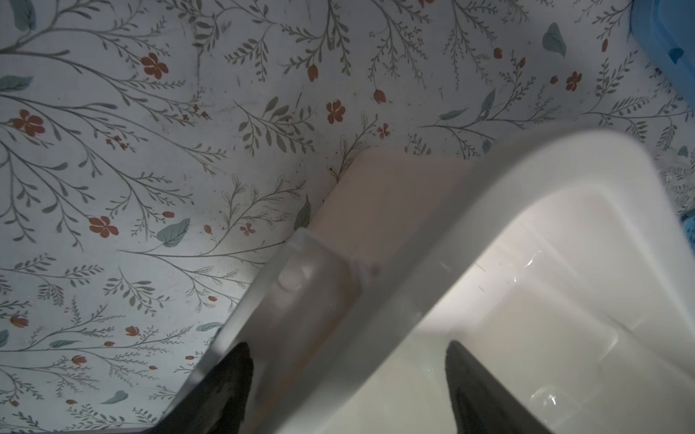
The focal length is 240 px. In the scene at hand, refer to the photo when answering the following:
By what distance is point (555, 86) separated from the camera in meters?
0.236

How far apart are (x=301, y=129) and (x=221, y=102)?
6.1 centimetres

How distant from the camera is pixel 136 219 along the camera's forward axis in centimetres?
20.1

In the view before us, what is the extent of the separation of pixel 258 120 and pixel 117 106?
3.72 inches

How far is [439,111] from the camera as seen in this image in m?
0.220

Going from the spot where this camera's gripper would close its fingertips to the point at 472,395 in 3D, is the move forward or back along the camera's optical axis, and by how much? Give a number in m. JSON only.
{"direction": "back", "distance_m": 0.019}

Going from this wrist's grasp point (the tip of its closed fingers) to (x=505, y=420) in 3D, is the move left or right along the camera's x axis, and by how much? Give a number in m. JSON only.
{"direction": "right", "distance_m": 0.040}

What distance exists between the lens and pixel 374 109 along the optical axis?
0.208 metres

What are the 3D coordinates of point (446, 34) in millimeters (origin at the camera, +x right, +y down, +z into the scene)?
(80, -139, 198)

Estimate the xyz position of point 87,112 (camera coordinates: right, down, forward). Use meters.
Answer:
(-0.181, -0.068, 0.169)

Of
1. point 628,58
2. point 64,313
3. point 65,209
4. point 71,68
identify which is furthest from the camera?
point 628,58

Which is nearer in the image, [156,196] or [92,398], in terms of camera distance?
[156,196]

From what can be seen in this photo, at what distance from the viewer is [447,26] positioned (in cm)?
19.6

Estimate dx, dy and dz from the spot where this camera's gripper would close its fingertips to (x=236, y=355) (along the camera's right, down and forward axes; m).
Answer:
(-0.038, -0.006, -0.010)

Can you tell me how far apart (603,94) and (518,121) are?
9.8cm

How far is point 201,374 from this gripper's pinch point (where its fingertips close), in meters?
0.065

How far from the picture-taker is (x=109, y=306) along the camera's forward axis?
22.4cm

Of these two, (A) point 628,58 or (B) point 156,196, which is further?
(A) point 628,58

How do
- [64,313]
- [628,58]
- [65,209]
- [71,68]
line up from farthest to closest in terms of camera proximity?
[628,58] > [64,313] > [65,209] > [71,68]

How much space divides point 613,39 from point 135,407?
1.996ft

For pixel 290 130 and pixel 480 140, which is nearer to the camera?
pixel 290 130

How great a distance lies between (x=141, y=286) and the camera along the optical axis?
223 millimetres

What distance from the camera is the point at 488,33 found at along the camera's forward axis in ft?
0.671

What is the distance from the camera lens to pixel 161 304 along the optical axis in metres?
0.233

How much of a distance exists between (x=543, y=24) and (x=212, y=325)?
1.345 ft

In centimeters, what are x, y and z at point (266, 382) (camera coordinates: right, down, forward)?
(-3.1, 5.9, 9.3)

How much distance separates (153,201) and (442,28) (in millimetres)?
268
